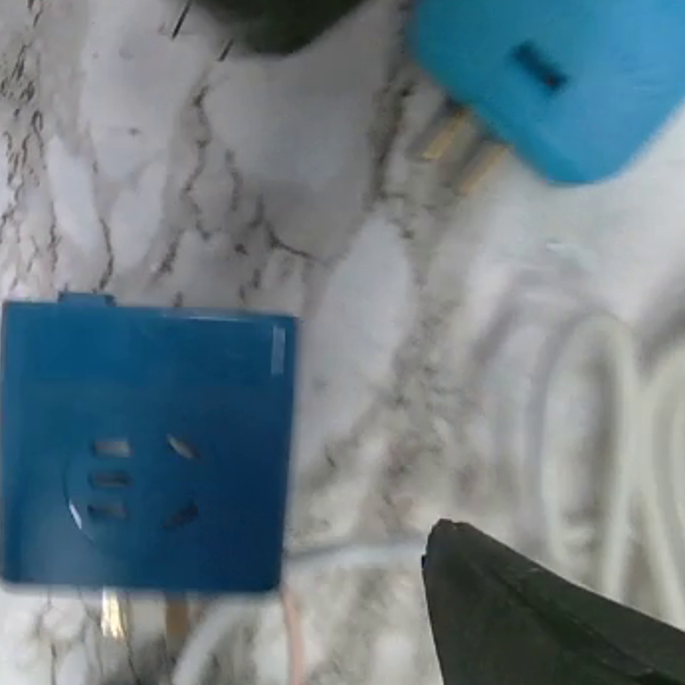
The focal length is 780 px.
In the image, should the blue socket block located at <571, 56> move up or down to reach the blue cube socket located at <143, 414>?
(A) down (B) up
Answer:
(A)
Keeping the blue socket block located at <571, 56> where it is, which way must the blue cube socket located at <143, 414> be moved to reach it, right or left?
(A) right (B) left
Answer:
(A)
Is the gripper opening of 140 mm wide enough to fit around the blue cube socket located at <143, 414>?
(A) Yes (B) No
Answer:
(A)
